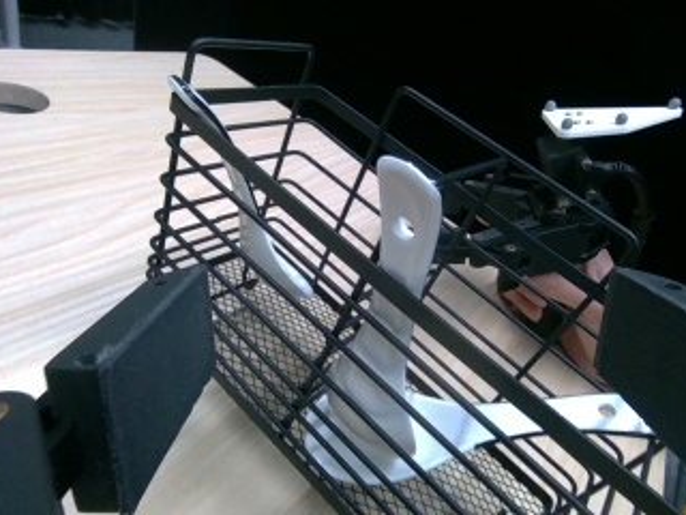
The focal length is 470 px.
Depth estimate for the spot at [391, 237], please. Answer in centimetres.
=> 11.8 cm
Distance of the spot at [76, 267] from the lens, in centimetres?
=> 25.9 cm
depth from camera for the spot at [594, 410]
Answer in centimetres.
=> 16.7 cm
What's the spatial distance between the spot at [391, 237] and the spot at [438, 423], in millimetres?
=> 98 mm
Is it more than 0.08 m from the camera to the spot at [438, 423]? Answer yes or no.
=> yes
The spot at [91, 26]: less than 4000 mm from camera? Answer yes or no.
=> yes
